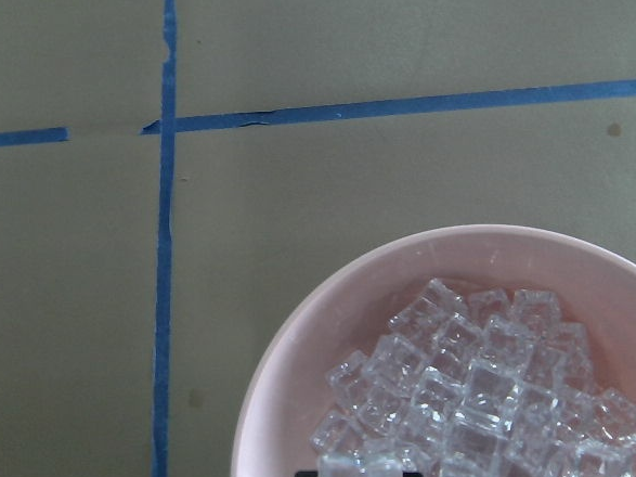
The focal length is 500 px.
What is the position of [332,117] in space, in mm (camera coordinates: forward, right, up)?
(321, 9, 78)

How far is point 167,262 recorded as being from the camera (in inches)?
12.64

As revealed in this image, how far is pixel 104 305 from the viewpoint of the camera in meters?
0.322

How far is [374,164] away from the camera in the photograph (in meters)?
0.313

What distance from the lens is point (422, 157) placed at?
1.017ft

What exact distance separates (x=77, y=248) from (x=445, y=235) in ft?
0.810

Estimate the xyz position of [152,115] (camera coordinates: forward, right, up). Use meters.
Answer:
(0.337, -0.112, 0.083)

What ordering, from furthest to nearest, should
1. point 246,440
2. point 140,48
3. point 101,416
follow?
1. point 140,48
2. point 101,416
3. point 246,440

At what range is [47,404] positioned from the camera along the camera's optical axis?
0.318m

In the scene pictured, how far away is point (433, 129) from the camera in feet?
1.021

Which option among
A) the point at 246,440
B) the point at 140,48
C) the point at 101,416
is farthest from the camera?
the point at 140,48

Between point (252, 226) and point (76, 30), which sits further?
point (76, 30)

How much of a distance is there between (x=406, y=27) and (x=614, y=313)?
21.2 cm

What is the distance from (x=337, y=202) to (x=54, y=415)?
0.732ft

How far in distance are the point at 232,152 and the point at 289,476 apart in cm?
19.5

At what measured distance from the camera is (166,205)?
0.327m

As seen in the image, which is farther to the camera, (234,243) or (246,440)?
(234,243)

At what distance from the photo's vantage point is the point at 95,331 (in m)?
0.321

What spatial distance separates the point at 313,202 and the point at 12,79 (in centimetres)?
23.8

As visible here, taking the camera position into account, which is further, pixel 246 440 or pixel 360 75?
pixel 360 75

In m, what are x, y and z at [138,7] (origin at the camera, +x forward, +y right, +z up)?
(0.351, -0.127, 0.164)

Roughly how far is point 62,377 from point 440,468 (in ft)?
0.774

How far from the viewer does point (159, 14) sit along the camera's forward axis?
0.348 metres
